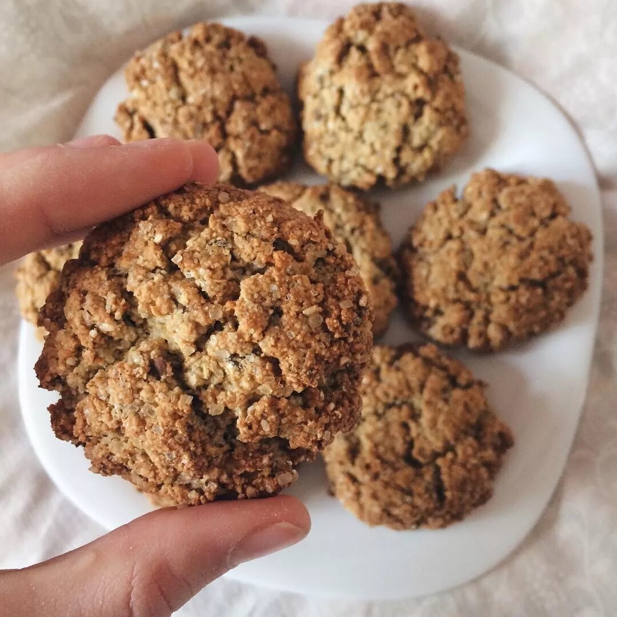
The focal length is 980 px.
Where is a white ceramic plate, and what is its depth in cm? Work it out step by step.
Pixel: (511, 376)
Edges: (278, 587), (550, 103)
Size in pixels = sqrt((550 - 278)^2 + (587 - 103)^2) = 555 px
True size ≈ 18.8 cm
Distance from the camera = focal length * true size / size in pixels = 980 * 18.8 / 555 = 33.2 cm
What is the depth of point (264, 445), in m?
0.226
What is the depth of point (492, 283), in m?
0.323
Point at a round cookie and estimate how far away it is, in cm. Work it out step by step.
Pixel: (206, 344)
Edges: (51, 411), (359, 280)
Size in pixels = sqrt((359 - 51)^2 + (411 - 280)^2) = 335 px
True size ≈ 7.7 cm
Distance from the camera = focal length * true size / size in pixels = 980 * 7.7 / 335 = 22.5 cm
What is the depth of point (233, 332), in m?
0.218
